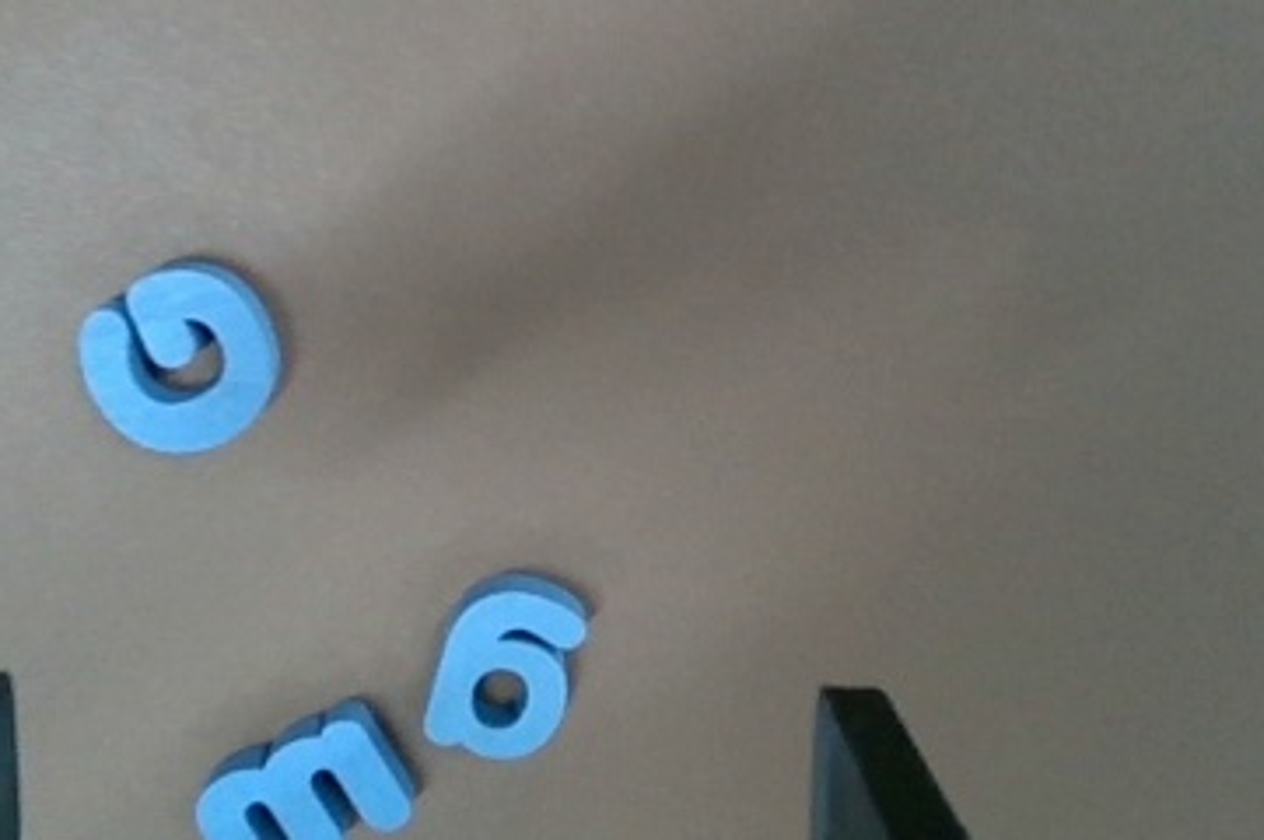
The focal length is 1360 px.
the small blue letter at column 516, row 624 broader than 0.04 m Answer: nope
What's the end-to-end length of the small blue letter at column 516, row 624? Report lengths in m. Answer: 0.035 m
